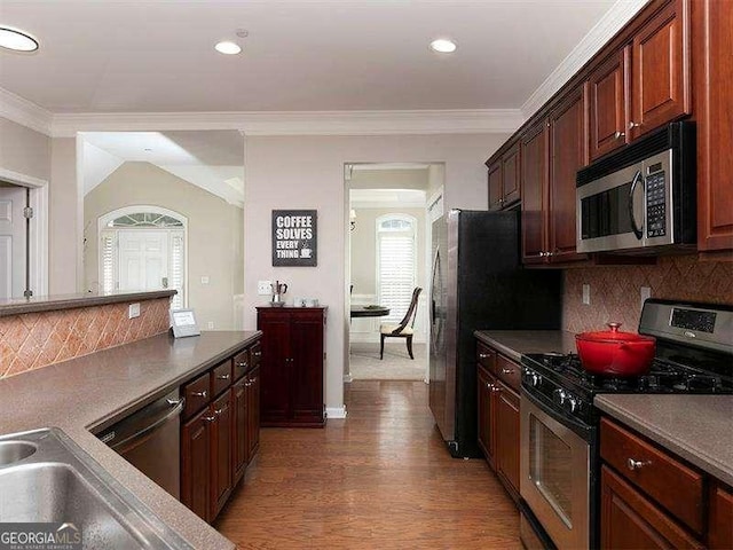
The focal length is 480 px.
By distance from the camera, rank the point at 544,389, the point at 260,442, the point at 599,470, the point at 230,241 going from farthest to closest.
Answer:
1. the point at 230,241
2. the point at 260,442
3. the point at 544,389
4. the point at 599,470

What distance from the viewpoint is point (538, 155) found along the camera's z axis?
2980mm

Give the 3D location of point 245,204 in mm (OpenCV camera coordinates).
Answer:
(-1083, -632, 4348)

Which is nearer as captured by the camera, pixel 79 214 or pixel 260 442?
pixel 260 442

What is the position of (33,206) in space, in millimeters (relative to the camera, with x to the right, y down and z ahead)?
(-2991, -613, 4359)

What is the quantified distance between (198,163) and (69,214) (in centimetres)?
244

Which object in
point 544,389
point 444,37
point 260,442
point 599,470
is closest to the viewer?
point 599,470

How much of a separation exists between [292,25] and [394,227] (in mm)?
6239

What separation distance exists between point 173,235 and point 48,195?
3.68m

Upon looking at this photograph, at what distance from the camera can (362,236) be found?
29.1 ft

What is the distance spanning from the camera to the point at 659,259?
233cm

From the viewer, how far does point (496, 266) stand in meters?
3.33

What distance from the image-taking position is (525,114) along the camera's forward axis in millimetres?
4109

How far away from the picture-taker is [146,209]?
797 cm

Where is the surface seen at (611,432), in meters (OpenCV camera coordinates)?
(0.78, 0.50, 1.55)

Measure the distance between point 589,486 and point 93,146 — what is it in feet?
22.0

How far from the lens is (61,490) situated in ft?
3.44

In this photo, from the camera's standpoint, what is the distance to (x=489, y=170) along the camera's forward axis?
4.19 meters

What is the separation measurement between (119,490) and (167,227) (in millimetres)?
7791

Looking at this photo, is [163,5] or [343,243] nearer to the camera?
[163,5]

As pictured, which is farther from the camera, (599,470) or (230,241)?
(230,241)

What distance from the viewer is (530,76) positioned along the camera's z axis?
3.45 m

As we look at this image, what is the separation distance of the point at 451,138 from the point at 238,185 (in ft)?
14.6
